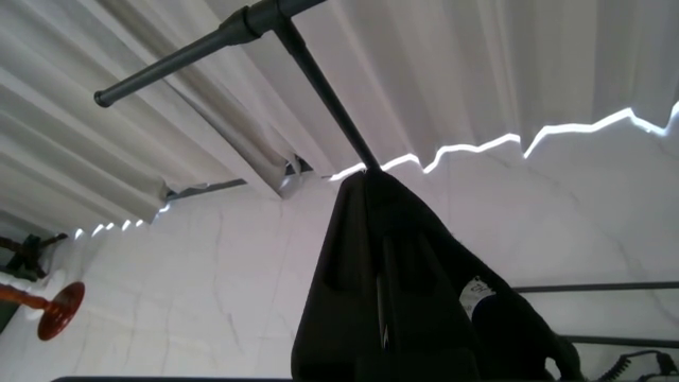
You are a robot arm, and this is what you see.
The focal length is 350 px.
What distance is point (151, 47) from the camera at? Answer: 131.3 cm
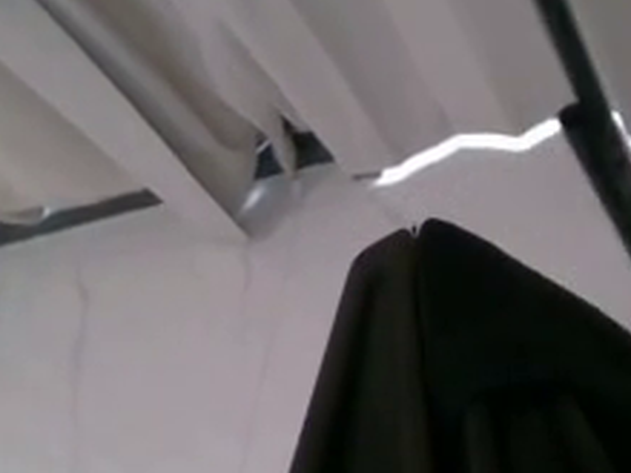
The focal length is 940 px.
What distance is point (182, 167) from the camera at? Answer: 181.4 cm
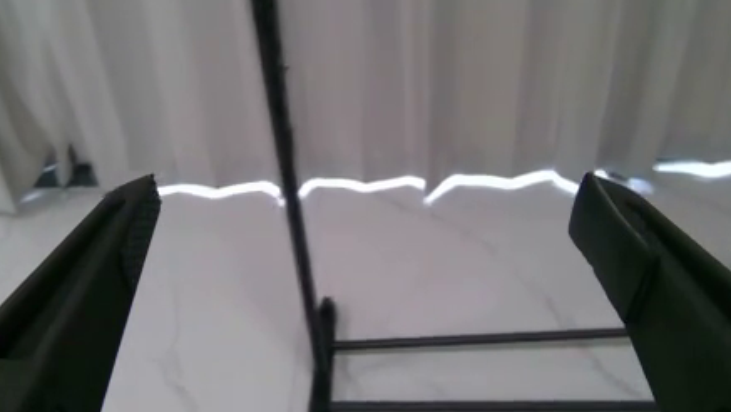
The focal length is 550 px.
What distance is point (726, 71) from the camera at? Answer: 144.6 cm
